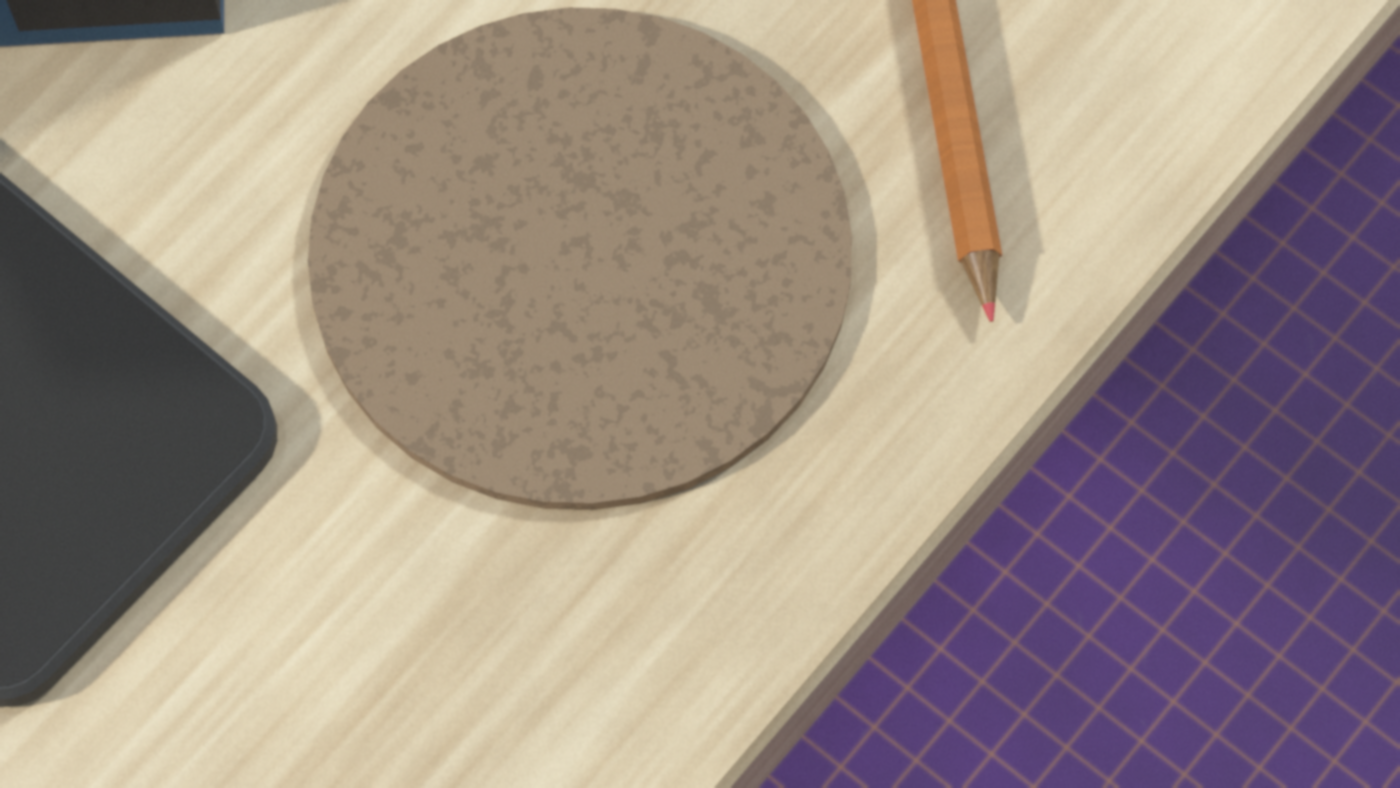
Can you tell how far the surface at (0, 625) is from the camera, in centimeters? Roughly is fine. 58
Along the viewing direction, how far away is the surface at (341, 85), in centimeters? Roughly is fine. 63
Report the depth difference of the surface at (852, 695) with respect to the surface at (671, 151). Use centimeters. Roughly is fine. 84
How far away from the viewer does the coaster near (580, 258) sit, in centimeters? Roughly is fine. 61
How far does the surface at (927, 57) lie from the point of view of this shot, in centimeters? Roughly is fine. 63
